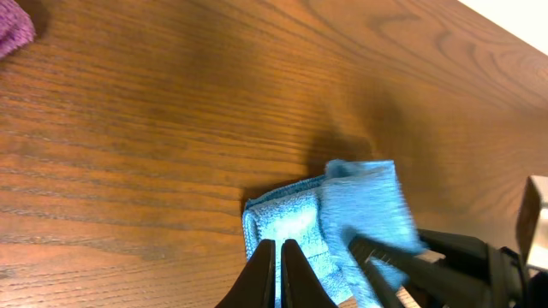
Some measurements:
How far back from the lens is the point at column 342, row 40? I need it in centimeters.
30.6 centimeters

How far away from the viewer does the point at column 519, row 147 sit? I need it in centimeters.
51.2 centimeters

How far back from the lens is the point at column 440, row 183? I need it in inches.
14.7 inches

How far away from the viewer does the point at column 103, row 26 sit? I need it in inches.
7.5 inches

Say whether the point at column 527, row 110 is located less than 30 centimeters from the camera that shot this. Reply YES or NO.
NO

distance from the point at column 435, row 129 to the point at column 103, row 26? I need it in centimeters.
39.2 centimeters

